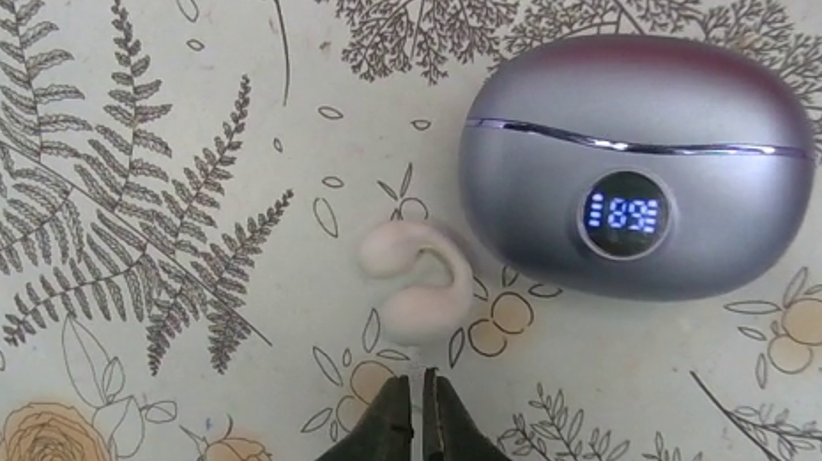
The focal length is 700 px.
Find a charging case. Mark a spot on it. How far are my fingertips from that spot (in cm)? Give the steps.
Where the fingertips would meet: pixel (416, 393), depth: about 14.9 cm
Charging case: pixel (640, 168), depth: about 11.8 cm
Ahead = object depth - fingertip depth = 11.8 - 14.9 = -3.1 cm
Right of the fingertips: about 3.8 cm
Down from the fingertips: about -4.2 cm
Distance = sqrt(ahead^2 + right^2 + down^2) = sqrt((-3.1)^2 + 3.8^2 + (-4.2)^2) = 6.5 cm
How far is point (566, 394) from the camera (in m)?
0.15
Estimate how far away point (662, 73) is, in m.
0.12
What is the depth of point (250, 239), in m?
0.17
